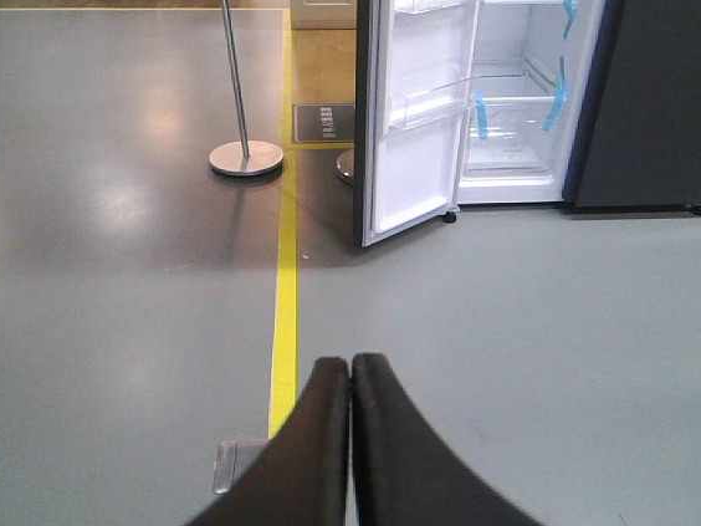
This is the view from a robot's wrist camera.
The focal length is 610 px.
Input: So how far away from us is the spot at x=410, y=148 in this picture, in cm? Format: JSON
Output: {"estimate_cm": 164.4}
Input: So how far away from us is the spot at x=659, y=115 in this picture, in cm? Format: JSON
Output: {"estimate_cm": 176.3}
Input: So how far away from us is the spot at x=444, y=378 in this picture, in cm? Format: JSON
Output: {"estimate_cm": 135.9}
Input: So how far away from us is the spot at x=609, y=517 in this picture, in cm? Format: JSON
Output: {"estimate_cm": 108.8}
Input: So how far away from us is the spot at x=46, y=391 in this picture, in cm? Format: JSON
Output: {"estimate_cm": 133.6}
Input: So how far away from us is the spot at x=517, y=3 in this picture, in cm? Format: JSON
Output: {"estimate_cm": 201.6}
